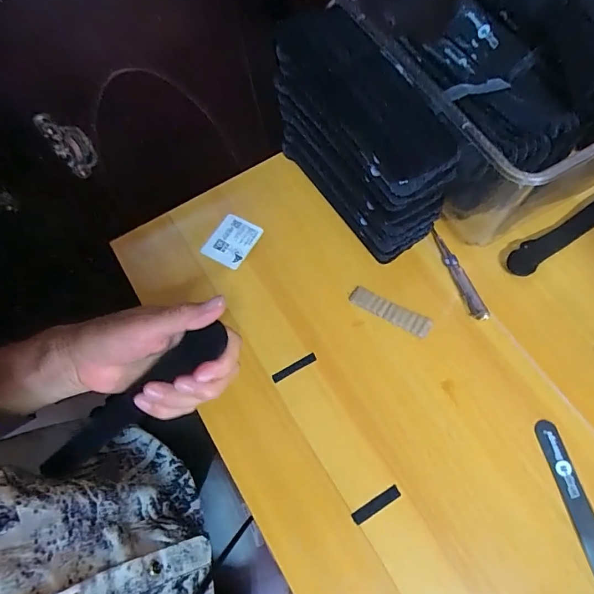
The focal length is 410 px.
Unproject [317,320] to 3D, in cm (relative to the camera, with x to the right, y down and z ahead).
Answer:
(2.2, 2.6, 42.4)

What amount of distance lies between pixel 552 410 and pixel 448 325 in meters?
0.121

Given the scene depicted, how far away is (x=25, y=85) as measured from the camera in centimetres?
45.3

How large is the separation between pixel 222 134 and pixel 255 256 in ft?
0.812

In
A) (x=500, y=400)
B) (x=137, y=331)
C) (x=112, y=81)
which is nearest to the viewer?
(x=137, y=331)

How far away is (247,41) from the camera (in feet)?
1.675

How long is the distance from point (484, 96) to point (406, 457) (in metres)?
0.362

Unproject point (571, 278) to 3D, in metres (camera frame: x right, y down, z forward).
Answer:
(0.288, -0.019, 0.415)

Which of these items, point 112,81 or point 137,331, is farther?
point 112,81

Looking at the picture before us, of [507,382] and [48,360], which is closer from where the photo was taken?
[48,360]

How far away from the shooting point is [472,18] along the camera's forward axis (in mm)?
494

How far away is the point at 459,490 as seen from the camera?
344 millimetres

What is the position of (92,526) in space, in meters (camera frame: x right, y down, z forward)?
(-0.143, 0.162, 0.287)

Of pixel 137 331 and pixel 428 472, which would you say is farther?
pixel 428 472

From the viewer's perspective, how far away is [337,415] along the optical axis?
1.261 feet

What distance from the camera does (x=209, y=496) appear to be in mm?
554

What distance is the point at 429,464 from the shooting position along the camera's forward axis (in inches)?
13.99

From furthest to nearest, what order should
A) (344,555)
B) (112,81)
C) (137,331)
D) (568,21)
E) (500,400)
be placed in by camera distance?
(112,81) > (568,21) > (500,400) > (344,555) > (137,331)

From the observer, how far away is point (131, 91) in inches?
19.96

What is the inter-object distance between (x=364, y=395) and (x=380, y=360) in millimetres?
39

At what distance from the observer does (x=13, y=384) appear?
31.1cm

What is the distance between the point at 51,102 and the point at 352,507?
515mm

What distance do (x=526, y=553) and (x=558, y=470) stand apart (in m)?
0.076
